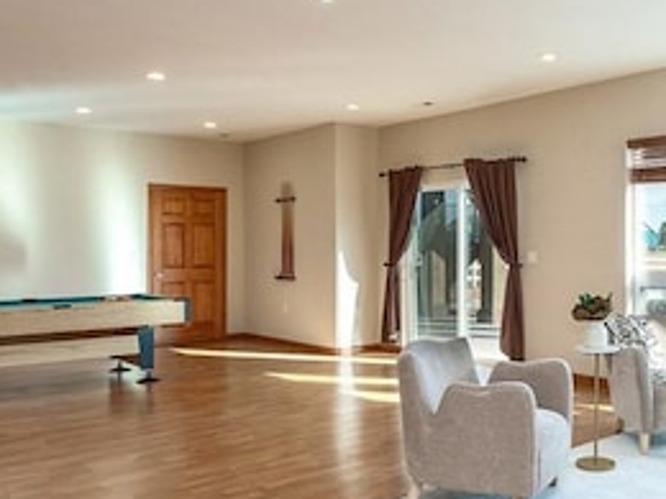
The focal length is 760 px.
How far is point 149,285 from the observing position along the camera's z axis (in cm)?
1007

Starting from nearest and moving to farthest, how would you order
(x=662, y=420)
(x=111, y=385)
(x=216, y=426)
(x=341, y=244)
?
(x=662, y=420) → (x=216, y=426) → (x=111, y=385) → (x=341, y=244)

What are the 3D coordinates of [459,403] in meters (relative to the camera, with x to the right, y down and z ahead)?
(0.59, 0.70, 3.41)

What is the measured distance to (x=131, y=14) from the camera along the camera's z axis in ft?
16.1

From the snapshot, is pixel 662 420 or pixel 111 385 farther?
pixel 111 385

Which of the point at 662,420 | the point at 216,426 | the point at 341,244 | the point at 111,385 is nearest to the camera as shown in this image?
the point at 662,420

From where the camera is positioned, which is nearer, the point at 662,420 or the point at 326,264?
the point at 662,420

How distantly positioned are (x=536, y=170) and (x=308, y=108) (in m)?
2.49

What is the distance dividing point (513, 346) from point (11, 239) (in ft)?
18.7

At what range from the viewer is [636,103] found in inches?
237

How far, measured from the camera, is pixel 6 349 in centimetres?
695

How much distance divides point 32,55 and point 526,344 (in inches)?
190

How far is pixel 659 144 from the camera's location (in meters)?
5.82

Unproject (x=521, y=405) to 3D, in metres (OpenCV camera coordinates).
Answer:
(0.84, 0.69, 3.24)

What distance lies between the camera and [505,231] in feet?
23.8

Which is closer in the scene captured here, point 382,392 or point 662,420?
point 662,420

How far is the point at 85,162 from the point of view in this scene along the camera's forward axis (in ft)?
31.8

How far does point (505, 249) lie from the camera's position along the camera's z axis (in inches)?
287

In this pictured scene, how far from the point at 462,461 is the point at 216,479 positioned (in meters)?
1.56

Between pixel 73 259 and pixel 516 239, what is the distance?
5283mm

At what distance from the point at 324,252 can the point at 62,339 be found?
9.97ft

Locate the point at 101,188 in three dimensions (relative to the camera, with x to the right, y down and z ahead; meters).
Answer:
(-2.66, -0.74, 9.77)

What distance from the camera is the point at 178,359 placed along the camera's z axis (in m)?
9.07
